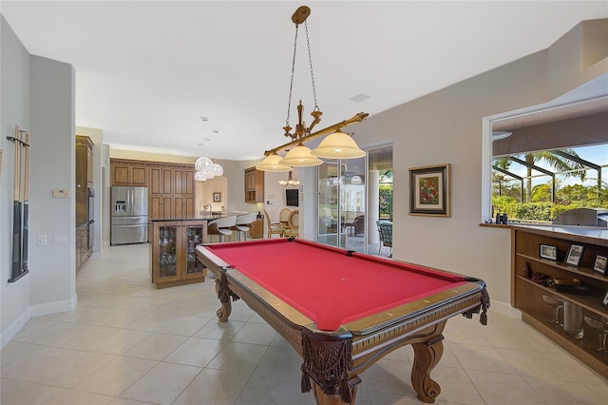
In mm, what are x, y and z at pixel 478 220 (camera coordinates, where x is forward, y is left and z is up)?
(3262, -2175, -219)

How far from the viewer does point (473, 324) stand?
9.52ft

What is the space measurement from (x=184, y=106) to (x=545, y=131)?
18.5ft

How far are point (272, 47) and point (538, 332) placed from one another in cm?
400

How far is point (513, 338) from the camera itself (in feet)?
8.41

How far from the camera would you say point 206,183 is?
964 centimetres

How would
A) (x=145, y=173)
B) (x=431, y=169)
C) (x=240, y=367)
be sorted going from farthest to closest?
1. (x=145, y=173)
2. (x=431, y=169)
3. (x=240, y=367)

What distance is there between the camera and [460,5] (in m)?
2.12

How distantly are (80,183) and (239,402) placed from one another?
510cm

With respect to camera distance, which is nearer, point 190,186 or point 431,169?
point 431,169

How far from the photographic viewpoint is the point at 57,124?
304 cm

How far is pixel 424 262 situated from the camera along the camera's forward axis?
12.7 ft

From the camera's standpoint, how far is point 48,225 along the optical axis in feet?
9.91

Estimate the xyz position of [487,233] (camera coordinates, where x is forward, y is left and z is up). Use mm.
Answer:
(3197, -2248, -378)

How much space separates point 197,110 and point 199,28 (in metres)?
2.33

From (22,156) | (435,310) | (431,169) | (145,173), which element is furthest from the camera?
(145,173)

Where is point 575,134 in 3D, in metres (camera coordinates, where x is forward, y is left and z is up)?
(3.66, -3.80, 0.95)

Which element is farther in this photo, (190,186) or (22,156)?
(190,186)

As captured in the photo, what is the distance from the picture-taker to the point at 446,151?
11.7ft

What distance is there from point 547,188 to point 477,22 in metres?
2.84

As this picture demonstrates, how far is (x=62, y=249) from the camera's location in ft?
10.1

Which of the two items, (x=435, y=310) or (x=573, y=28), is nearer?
(x=435, y=310)

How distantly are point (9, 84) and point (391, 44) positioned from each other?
366cm
